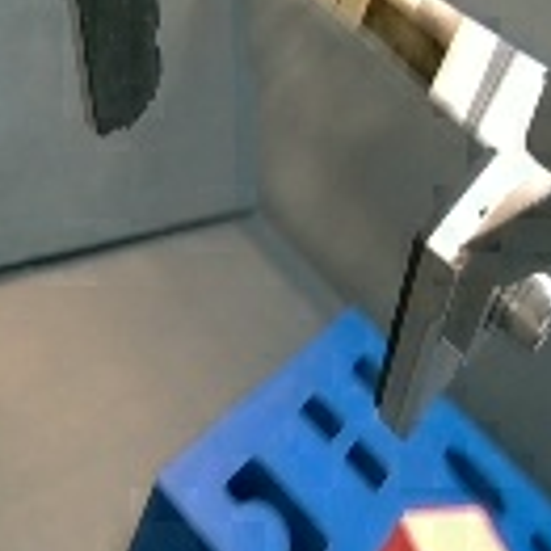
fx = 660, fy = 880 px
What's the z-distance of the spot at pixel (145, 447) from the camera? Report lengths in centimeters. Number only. 37.1
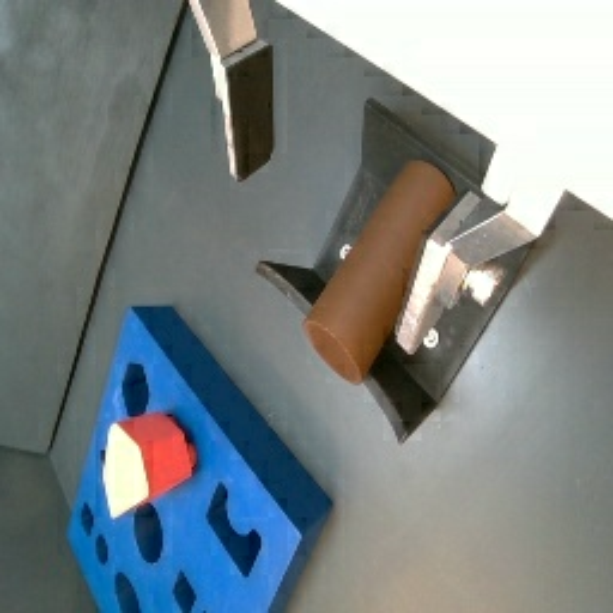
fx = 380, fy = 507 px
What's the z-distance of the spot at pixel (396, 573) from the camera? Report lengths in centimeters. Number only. 26.9
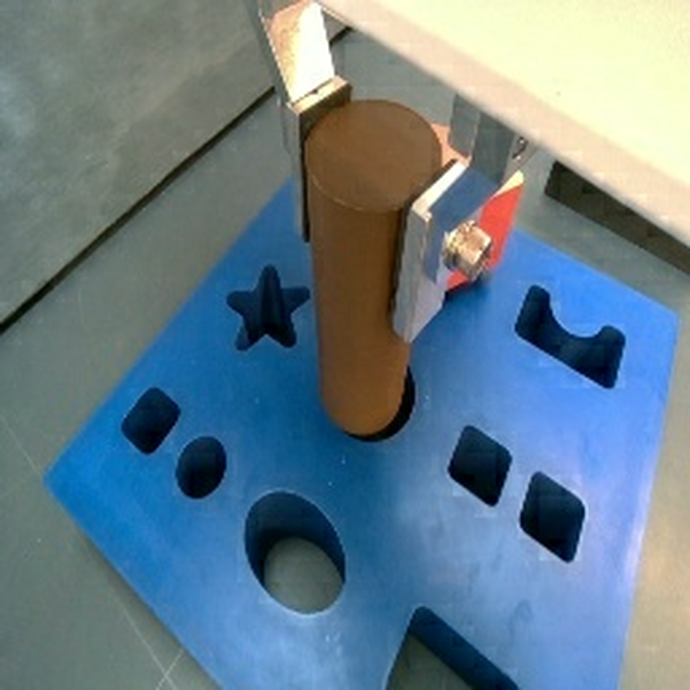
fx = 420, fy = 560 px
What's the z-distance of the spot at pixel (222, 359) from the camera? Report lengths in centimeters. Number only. 21.4
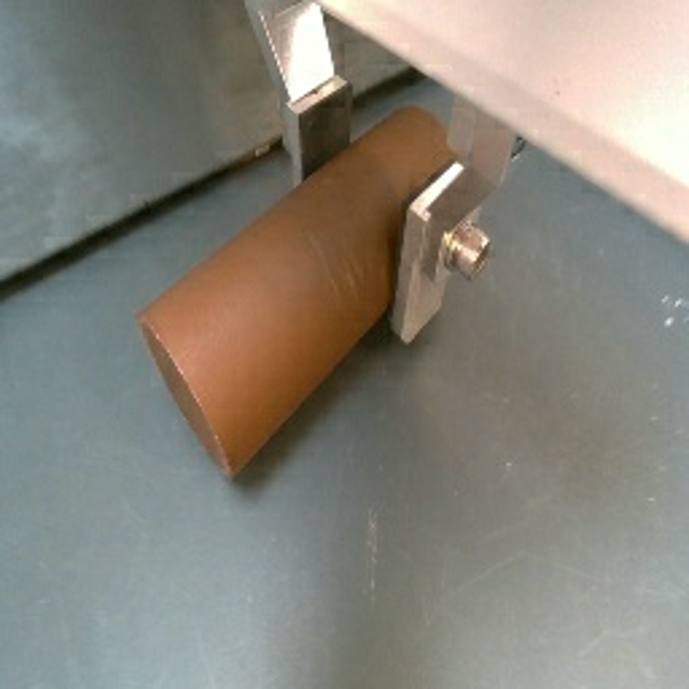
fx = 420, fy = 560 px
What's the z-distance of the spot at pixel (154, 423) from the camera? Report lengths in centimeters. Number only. 13.4
